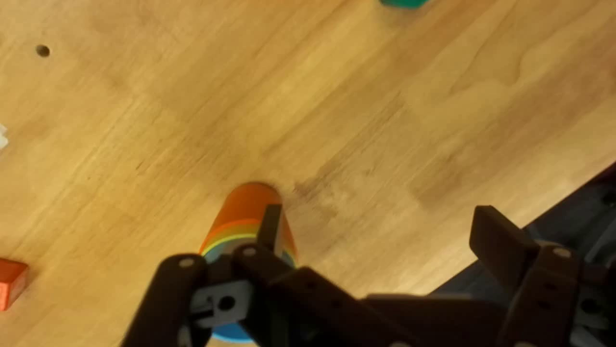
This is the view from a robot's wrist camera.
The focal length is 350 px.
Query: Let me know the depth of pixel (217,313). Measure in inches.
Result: I'd estimate 4.5 in.
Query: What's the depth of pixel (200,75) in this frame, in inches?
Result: Approximately 11.5 in.
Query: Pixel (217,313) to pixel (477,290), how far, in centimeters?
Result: Around 80.4 cm.
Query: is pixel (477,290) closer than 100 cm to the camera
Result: yes
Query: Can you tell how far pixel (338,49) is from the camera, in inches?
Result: Looks like 11.6 in.
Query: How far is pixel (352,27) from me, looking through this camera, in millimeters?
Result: Estimated at 288 mm.
